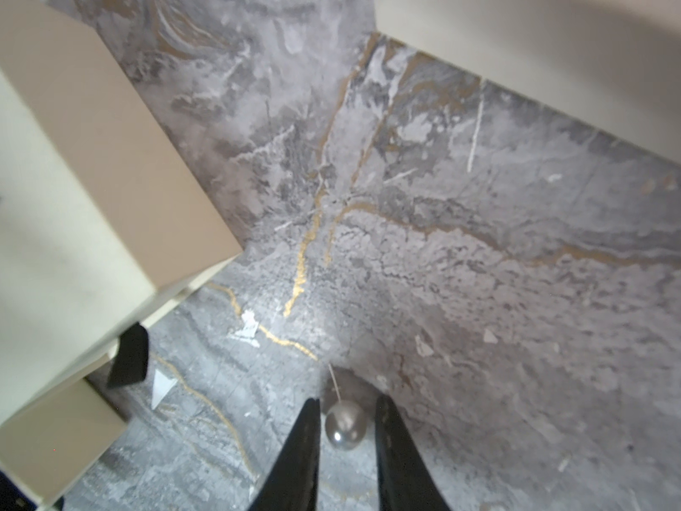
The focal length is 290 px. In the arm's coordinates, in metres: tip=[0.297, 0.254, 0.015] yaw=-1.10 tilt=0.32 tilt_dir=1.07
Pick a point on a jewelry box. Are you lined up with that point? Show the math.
Jewelry box: pixel (38, 199)
Going straight down, the gripper lands at: (352, 415)
Gap right in the image ≈ -0.067 m
Gap up in the image ≈ 0.065 m
Image right, in the arm's axes = (cos(yaw), sin(yaw)) = (cos(-1.10), sin(-1.10)) = (0.454, -0.891)
Image up, in the arm's axes = (-sin(yaw), cos(yaw)) = (0.891, 0.454)
Move = gap right × image right + gap up × image up = -0.067 × (0.454, -0.891) + 0.065 × (0.891, 0.454) = (0.027, 0.089) m
New position = tip + move = (0.297, 0.254) + (0.027, 0.089) = (0.324, 0.343) m
Length of the move = √(0.027² + 0.089²) = 0.093 m
Lined up (within 0.02 m)? 0.093 ≥ 0.02, so no
